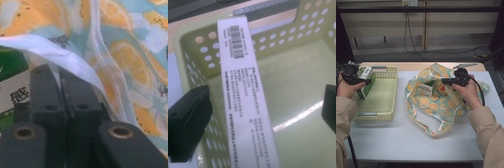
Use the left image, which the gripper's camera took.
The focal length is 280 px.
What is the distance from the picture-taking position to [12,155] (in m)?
0.062

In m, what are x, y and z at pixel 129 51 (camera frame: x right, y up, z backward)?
(0.034, 0.025, -0.228)

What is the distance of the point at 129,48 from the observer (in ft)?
0.751

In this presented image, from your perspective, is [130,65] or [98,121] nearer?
[98,121]

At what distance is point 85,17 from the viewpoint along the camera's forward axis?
0.435ft

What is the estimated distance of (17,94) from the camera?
13.7cm

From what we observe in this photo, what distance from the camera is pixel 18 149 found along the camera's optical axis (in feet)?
0.211

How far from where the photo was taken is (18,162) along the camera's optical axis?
0.060m

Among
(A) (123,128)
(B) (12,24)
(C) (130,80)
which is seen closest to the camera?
(A) (123,128)

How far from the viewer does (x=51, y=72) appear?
0.107 meters

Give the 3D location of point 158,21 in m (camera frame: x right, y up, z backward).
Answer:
(0.061, 0.053, -0.253)

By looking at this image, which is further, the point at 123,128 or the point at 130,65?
the point at 130,65

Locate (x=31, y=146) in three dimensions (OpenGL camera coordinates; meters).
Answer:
(-0.012, -0.015, -0.066)

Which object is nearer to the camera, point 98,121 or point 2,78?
point 98,121

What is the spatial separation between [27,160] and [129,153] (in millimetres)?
23

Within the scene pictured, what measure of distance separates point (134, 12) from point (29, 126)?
21.0 centimetres

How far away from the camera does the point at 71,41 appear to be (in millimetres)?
133

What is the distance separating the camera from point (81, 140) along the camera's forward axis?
3.24 inches

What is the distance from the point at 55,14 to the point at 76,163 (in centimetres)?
8.1

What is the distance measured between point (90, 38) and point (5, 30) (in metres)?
0.038

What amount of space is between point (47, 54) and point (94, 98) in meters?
0.026

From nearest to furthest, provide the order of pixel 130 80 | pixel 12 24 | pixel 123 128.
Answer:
pixel 123 128 < pixel 12 24 < pixel 130 80
